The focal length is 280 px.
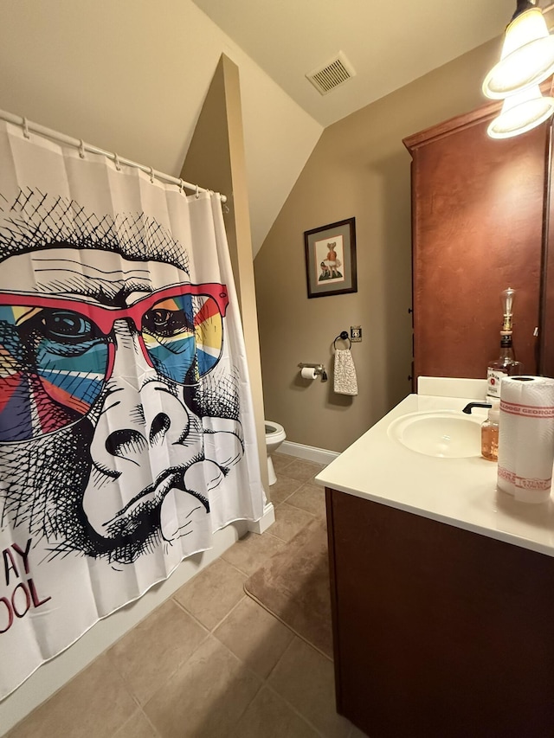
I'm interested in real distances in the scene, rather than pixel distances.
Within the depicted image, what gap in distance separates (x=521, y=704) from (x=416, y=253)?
58.2 inches

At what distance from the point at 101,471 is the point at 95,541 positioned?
0.25 m

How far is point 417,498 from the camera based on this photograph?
62 cm

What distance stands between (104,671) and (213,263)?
171 centimetres

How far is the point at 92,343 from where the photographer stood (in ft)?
3.26

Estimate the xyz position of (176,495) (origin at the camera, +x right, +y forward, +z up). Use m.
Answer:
(-0.46, 1.26, -0.57)

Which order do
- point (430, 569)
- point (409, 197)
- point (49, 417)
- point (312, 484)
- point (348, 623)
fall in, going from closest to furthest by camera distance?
point (430, 569), point (348, 623), point (49, 417), point (409, 197), point (312, 484)

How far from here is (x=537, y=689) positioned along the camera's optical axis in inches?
21.0

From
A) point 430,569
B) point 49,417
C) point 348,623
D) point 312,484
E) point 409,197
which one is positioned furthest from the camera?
point 312,484

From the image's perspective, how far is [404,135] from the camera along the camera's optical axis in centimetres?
164

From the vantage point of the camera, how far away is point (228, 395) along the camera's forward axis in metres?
1.42

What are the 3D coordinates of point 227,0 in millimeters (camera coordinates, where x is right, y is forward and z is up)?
(-206, 1146, 1523)

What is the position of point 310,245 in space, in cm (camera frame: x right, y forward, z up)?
(26, 214, 95)

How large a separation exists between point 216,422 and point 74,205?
102 cm

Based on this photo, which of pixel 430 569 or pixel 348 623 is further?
pixel 348 623

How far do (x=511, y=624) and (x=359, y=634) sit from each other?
1.28 ft

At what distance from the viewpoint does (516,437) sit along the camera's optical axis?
57cm

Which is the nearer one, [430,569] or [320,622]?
[430,569]

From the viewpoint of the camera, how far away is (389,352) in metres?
1.91

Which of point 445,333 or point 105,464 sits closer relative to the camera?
point 105,464

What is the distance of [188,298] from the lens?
126cm

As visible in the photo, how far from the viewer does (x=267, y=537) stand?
5.41 feet

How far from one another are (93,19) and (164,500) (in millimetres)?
1855
